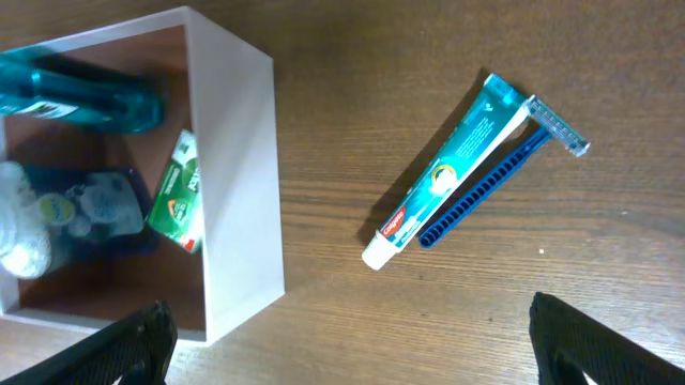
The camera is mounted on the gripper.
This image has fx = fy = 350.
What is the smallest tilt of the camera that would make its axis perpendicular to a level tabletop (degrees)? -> Approximately 18°.
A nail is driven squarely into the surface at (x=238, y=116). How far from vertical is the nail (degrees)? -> Approximately 89°.
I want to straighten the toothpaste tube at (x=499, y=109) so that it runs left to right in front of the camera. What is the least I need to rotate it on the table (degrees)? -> Approximately 48°.
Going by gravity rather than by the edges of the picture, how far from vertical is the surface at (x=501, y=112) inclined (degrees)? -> Approximately 81°.
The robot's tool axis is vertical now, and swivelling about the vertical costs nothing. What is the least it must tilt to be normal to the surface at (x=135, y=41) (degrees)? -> Approximately 88°.
